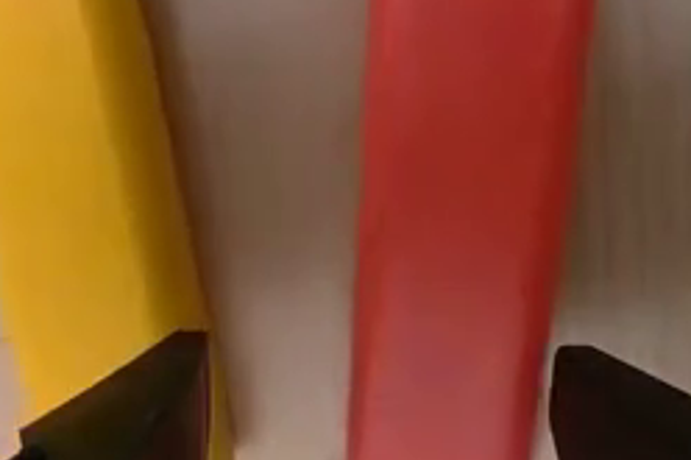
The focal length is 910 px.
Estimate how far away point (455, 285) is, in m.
0.103
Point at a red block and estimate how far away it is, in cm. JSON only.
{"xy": [469, 207], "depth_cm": 10.0}
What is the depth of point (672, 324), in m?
0.120
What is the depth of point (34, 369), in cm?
11.5
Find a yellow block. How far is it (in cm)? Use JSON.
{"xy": [71, 163], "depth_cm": 10.6}
